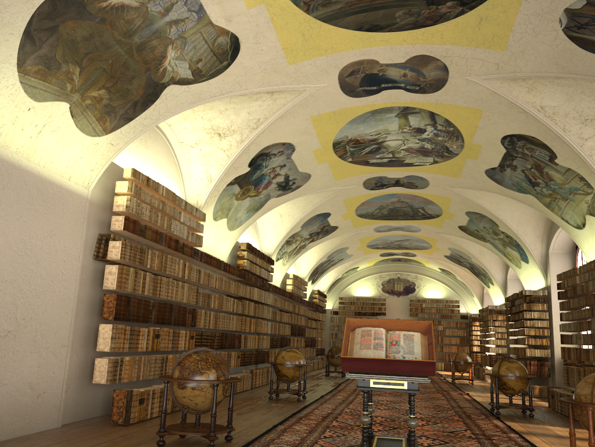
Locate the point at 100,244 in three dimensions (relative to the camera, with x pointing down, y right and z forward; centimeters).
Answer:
(21, -385, 1008)

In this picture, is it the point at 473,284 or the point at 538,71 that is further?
the point at 473,284

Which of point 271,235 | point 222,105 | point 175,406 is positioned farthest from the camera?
point 271,235

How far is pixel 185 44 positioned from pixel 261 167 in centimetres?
607

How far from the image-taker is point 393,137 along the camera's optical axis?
49.2 feet

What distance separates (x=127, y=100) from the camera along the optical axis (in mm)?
9251

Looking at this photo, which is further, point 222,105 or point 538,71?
point 222,105

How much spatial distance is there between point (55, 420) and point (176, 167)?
273 inches

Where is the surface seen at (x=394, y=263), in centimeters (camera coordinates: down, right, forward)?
(222, 713, 3799)

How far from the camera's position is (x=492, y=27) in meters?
9.29

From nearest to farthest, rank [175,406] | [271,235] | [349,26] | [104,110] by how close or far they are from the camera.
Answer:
1. [104,110]
2. [349,26]
3. [175,406]
4. [271,235]

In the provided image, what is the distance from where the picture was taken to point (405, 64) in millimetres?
11054

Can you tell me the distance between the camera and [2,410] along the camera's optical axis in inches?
296

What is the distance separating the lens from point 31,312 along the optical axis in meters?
8.11

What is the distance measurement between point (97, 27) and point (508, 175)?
12.1m

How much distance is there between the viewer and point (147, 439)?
805 centimetres

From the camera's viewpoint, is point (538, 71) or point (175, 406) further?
point (175, 406)

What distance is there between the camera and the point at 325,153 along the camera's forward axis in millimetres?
15647

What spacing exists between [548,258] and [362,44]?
42.7 ft

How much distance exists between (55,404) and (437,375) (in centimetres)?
2375

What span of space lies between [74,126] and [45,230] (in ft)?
5.89

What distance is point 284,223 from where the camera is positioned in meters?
21.0

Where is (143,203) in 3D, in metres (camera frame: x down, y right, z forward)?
(-0.62, -3.14, 10.48)
